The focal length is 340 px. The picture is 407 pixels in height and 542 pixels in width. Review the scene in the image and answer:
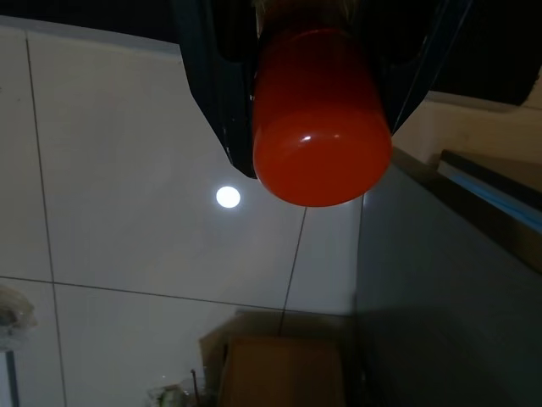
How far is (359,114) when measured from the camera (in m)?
0.061

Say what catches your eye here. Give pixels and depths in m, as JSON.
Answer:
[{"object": "red-orange round-ended container", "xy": [322, 118], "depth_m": 0.060}]

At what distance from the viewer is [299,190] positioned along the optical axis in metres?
0.070

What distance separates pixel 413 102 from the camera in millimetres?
74

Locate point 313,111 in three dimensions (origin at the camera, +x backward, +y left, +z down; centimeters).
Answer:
(-6.1, -0.7, -1.8)

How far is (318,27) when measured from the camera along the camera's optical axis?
2.73 inches

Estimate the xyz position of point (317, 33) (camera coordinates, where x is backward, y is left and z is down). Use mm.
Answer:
(-69, -9, -36)

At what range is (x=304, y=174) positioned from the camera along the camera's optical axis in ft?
0.218

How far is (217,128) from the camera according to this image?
0.077 metres

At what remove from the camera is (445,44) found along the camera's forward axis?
0.063 m

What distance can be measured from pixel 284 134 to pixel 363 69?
0.075ft

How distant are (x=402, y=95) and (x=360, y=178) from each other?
0.84 inches

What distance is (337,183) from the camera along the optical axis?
0.226ft

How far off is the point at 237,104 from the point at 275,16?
0.024 metres
